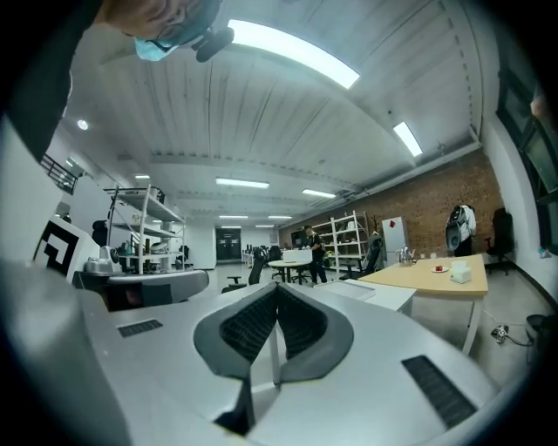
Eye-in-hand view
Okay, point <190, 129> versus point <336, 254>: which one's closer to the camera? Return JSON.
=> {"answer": "point <190, 129>"}
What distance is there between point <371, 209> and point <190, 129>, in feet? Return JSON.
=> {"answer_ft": 15.8}
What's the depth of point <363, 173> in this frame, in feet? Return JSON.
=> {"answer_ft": 10.4}
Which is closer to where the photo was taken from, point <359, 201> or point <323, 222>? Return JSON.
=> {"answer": "point <359, 201>"}
